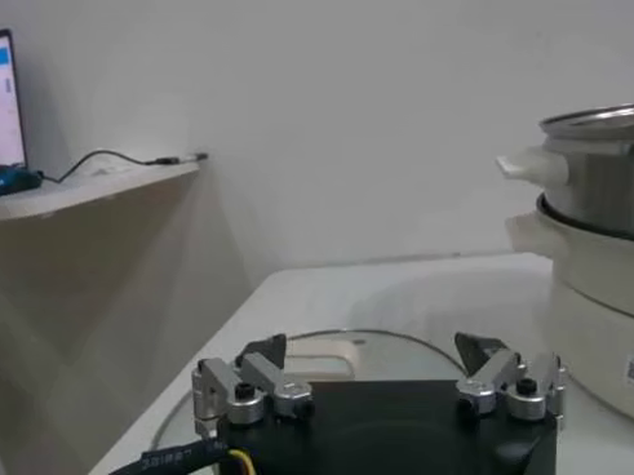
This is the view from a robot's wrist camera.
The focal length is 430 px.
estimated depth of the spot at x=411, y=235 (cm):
70
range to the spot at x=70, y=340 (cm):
93
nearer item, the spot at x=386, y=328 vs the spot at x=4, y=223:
spot at x=386, y=328
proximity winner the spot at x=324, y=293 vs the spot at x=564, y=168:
spot at x=564, y=168
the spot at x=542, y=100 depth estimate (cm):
59
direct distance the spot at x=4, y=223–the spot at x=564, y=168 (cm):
99
